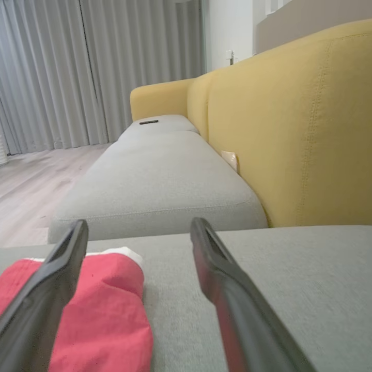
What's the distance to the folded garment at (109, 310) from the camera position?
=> About 0.213 meters.
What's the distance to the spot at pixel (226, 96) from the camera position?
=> About 1.114 meters.
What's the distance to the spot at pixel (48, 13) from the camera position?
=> About 3.071 meters.
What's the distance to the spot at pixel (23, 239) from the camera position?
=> About 1.143 meters.
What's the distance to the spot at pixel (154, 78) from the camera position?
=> About 3.473 meters.
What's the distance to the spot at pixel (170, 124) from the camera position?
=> About 1.924 meters.
